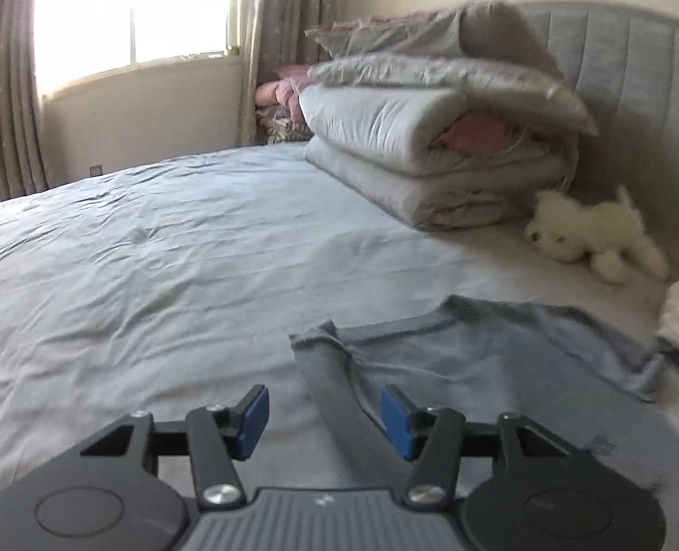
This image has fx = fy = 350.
Is the separation between pixel column 141, row 265 and the camera under 10 inches? Reply YES or NO. Answer: NO.
Distance of the bed at pixel column 141, row 261 from the lens? Reply in plain English. Answer: From the lens, the bed at pixel column 141, row 261 is about 18.6 inches away.
Depth check: which is nearer the camera, pixel column 477, row 234 or the grey sweater at pixel column 493, row 350? Reply in plain English. Answer: Of pixel column 477, row 234 and the grey sweater at pixel column 493, row 350, the one in front from the camera's view is the grey sweater at pixel column 493, row 350.
What depth would a depth sensor at the camera report for the white plush toy at pixel column 596, row 237? Reply in plain English. Answer: Measured from the camera, the white plush toy at pixel column 596, row 237 is 19.3 inches away.
Is pixel column 330, row 29 more remote from the camera than pixel column 275, row 440? Reply YES or NO. Answer: YES.
